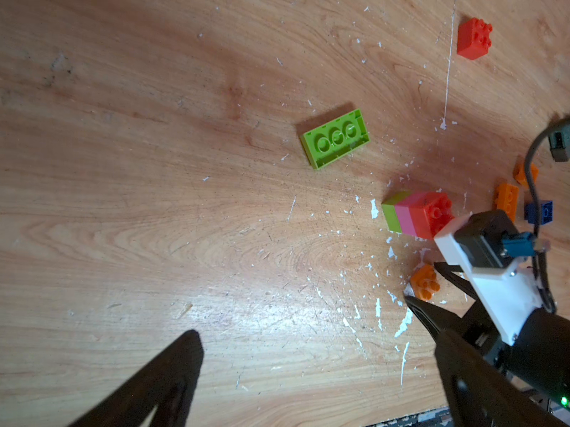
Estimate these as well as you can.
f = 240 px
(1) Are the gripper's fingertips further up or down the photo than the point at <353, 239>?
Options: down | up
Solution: down
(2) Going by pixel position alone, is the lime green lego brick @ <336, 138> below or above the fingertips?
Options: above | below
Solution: above
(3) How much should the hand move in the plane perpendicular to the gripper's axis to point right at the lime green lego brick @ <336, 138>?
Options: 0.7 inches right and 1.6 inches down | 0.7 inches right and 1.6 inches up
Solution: 0.7 inches right and 1.6 inches up
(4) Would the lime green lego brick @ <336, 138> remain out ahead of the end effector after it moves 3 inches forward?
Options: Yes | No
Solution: Yes
